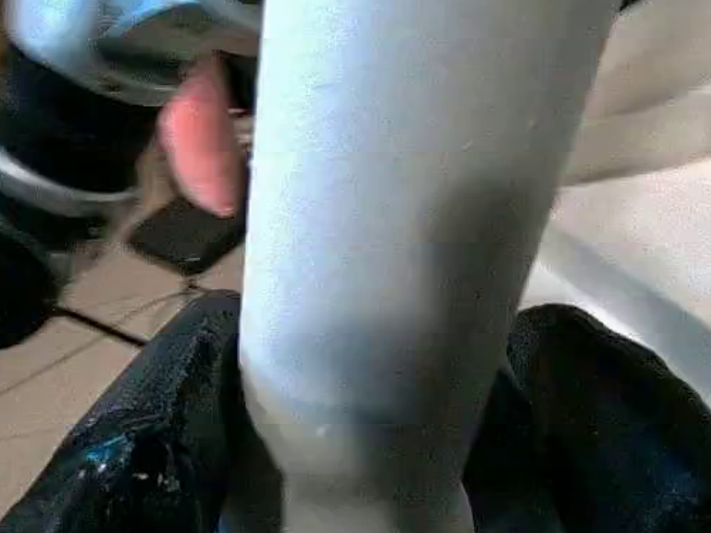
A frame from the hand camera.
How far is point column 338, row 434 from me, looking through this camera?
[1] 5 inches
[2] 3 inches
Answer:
2
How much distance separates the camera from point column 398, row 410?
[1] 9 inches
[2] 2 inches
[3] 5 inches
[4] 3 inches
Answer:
4
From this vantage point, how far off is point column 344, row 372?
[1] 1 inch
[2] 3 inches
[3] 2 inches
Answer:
2
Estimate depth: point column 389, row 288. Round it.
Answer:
3 inches
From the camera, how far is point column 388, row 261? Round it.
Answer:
3 inches
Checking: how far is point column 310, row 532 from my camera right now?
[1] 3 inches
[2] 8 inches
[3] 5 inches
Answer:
1
